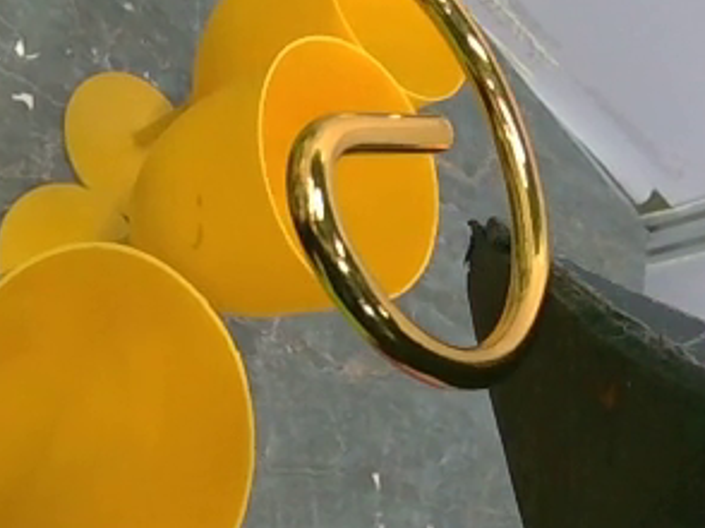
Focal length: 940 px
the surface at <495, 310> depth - 0.14 metres
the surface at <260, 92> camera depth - 0.27 metres
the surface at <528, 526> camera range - 0.13 metres
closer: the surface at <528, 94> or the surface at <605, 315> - the surface at <605, 315>
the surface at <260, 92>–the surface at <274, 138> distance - 0.07 metres
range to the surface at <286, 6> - 0.32 metres
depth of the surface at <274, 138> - 0.33 metres
